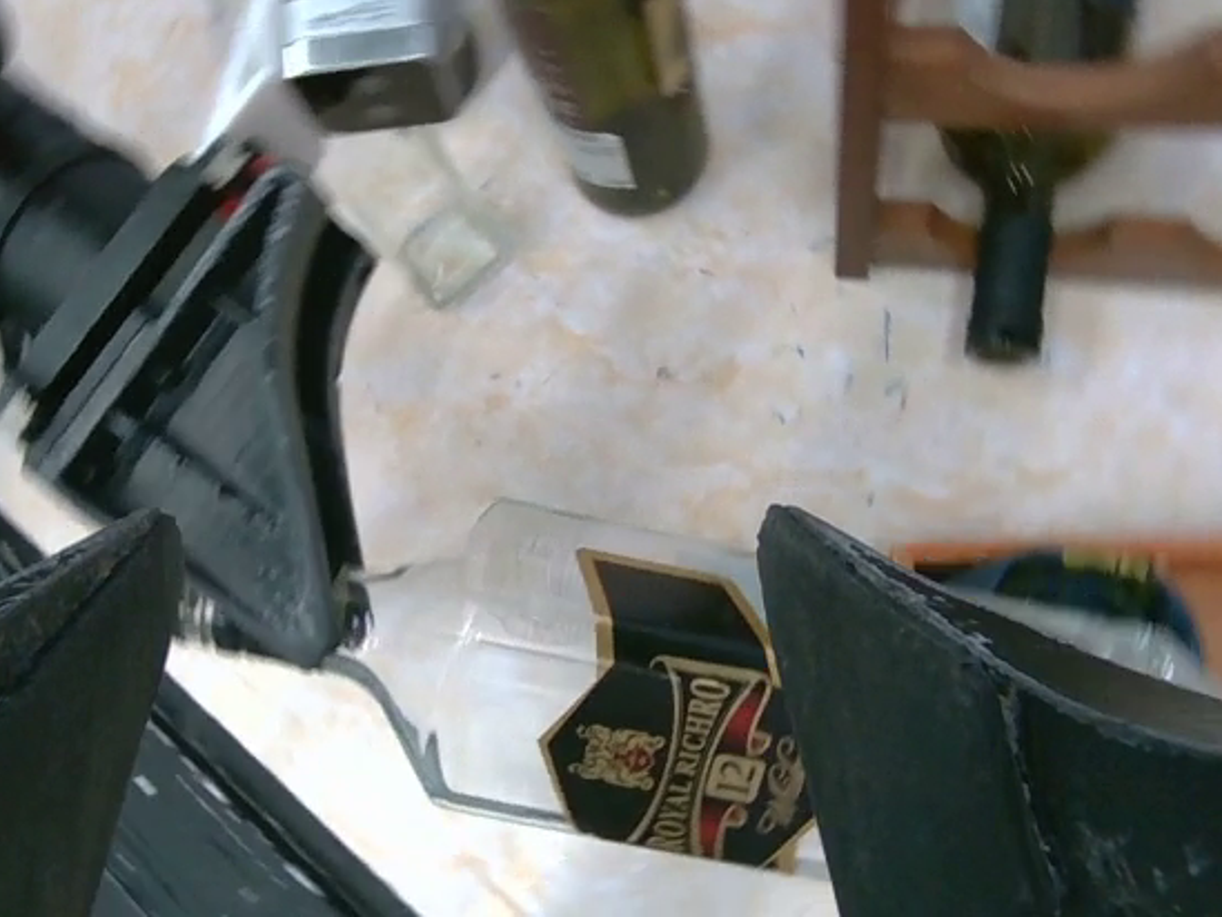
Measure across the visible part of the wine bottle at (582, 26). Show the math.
Physical size ≈ 6.7 cm
Edges: (516, 41), (682, 6)
Size in the image = sqrt((682 - 516)^2 + (41 - 6)^2) = 170 px
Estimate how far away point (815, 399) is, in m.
0.441
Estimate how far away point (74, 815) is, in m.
0.107
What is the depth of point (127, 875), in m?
0.457
